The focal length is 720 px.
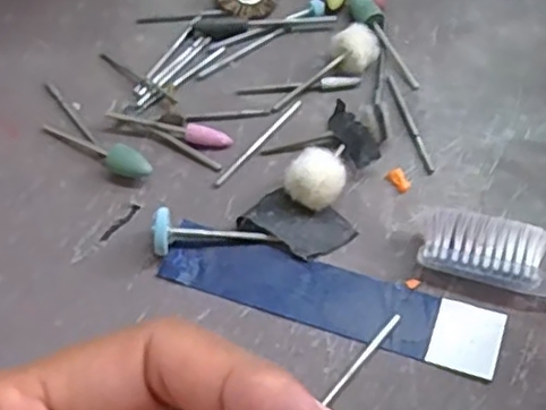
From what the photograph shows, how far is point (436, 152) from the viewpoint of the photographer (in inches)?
9.59

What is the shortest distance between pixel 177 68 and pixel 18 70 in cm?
6.0

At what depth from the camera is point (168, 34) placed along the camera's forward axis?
27.7cm

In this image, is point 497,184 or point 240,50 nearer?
point 497,184

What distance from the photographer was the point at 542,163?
0.240 metres

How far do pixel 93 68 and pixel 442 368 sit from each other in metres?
0.166

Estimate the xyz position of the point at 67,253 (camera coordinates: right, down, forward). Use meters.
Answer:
(-0.065, 0.015, 0.230)

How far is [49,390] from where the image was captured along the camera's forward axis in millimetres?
139

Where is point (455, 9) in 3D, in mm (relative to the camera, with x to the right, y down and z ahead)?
(72, -77, 281)

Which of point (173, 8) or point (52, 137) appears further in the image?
point (173, 8)

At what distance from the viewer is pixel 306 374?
205 mm

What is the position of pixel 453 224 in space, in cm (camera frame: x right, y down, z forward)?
(5.4, 0.6, 21.5)

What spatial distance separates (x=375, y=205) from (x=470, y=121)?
0.161 feet

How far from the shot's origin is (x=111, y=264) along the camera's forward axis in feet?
0.749

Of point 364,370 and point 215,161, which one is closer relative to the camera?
point 364,370

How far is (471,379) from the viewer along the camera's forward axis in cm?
20.1

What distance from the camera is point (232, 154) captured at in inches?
9.73

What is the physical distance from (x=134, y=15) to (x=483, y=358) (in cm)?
18.3

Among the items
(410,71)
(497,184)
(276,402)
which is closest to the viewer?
(276,402)

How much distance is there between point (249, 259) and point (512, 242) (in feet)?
0.261

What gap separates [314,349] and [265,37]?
12.6 cm

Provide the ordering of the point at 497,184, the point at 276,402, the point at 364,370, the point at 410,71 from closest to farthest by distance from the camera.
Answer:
the point at 276,402 < the point at 364,370 < the point at 497,184 < the point at 410,71

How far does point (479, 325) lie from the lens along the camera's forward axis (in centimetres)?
20.8
